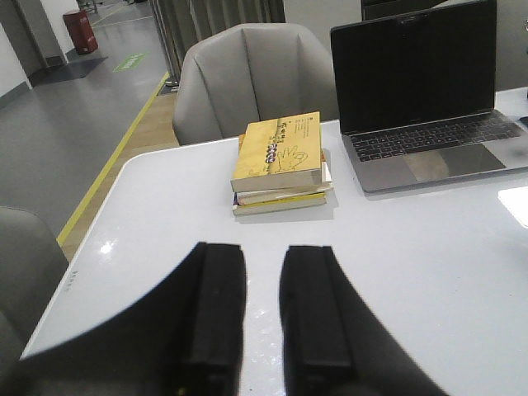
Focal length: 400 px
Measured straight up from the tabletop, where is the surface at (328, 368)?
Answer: It's 328 mm up.
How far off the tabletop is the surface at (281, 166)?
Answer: It's 65 mm up.
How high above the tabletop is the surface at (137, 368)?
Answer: Its height is 339 mm.
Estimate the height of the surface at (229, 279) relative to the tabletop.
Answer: Its height is 323 mm.
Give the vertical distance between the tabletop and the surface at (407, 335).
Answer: Its height is 0 mm.
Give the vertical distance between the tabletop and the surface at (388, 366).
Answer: Its height is 326 mm.
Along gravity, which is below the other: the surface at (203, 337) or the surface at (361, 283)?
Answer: The surface at (361, 283) is lower.
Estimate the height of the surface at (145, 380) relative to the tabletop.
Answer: It's 340 mm up.
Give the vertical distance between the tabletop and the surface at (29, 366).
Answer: Its height is 345 mm.
